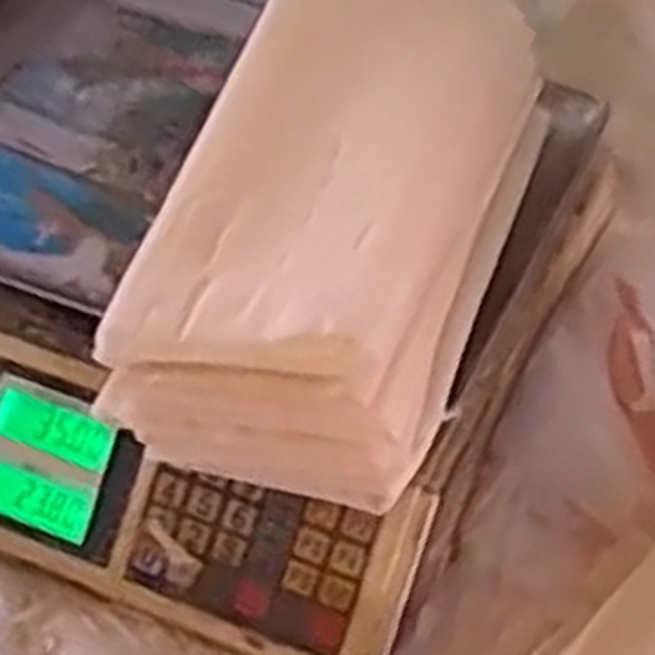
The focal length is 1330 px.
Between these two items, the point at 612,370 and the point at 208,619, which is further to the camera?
the point at 612,370

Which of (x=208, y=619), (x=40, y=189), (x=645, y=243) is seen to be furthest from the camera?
(x=645, y=243)

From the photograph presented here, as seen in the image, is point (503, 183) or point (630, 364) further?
point (630, 364)

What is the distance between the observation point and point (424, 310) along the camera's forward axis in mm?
530

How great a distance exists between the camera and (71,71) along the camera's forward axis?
0.73 metres

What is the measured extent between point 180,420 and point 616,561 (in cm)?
23.2

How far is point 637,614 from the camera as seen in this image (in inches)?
22.86

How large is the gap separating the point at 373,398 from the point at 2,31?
0.36 meters

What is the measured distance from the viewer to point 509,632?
60.6cm

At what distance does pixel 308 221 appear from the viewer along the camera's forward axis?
20.49 inches

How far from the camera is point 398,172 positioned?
537 millimetres

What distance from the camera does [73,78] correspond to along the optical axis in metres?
0.73

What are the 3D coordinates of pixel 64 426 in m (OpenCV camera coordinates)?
(-0.121, 0.046, 0.629)

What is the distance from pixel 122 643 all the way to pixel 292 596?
0.08 m

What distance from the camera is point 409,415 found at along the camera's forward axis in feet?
1.69

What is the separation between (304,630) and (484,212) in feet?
0.66

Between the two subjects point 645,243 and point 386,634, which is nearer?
point 386,634

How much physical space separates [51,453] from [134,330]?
15.9 centimetres

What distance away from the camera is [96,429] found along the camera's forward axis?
0.62 m

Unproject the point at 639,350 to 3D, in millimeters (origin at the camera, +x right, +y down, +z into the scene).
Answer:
(165, 12, 696)

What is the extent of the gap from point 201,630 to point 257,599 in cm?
3.3

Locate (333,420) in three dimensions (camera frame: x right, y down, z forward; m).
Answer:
(0.003, 0.035, 0.494)

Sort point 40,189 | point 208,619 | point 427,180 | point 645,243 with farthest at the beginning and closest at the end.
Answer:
point 645,243 > point 40,189 > point 208,619 > point 427,180
